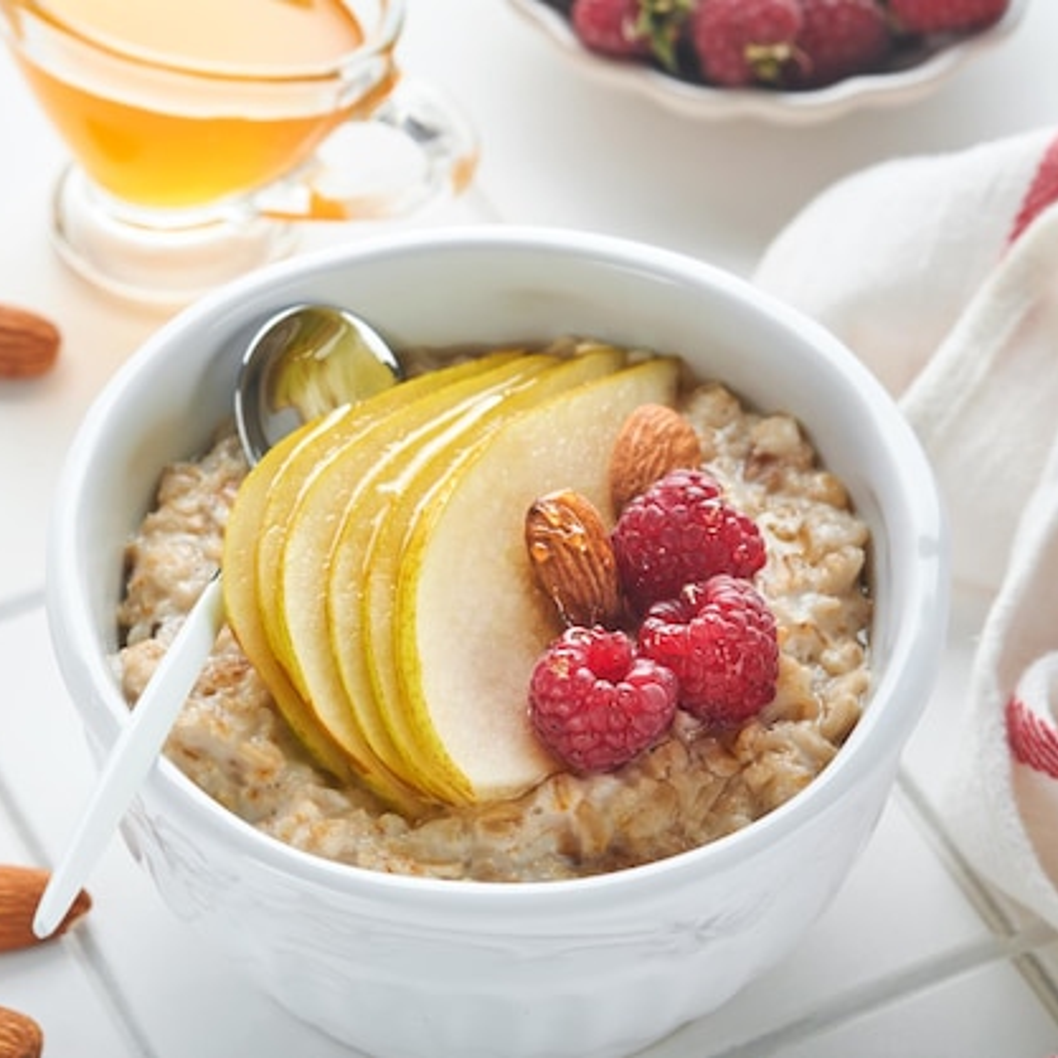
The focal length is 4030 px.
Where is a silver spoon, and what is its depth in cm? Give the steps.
Location: (262, 412)
Opposite edges: (44, 934), (338, 310)
Size in the image = sqrt((338 - 44)**2 + (934 - 310)**2) = 690 px
Real size ~ 10.3 cm
Depth = focal length * real size / size in the image = 4030 * 10.3 / 690 = 60.2 cm
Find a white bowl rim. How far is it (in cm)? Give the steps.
Location: (594, 886)
Opposite edges: (54, 513), (937, 643)
Size in the image = sqrt((937 - 54)**2 + (643 - 513)**2) = 893 px
Real size ~ 12.3 cm
Depth = focal length * real size / size in the image = 4030 * 12.3 / 893 = 55.5 cm
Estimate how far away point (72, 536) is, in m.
0.570
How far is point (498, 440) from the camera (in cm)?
57.8
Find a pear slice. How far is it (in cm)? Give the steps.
Location: (397, 546)
Opposite edges: (402, 770), (559, 359)
Size in the image = sqrt((559 - 402)**2 + (770 - 359)**2) = 440 px
Real size ~ 6.2 cm
Depth = focal length * real size / size in the image = 4030 * 6.2 / 440 = 56.8 cm
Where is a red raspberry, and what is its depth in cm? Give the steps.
Location: (600, 698)
Opposite edges: (531, 676), (671, 724)
Size in the image = sqrt((671 - 531)**2 + (724 - 676)**2) = 148 px
Real size ~ 2.0 cm
Depth = focal length * real size / size in the image = 4030 * 2.0 / 148 = 54.5 cm
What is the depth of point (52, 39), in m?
0.681
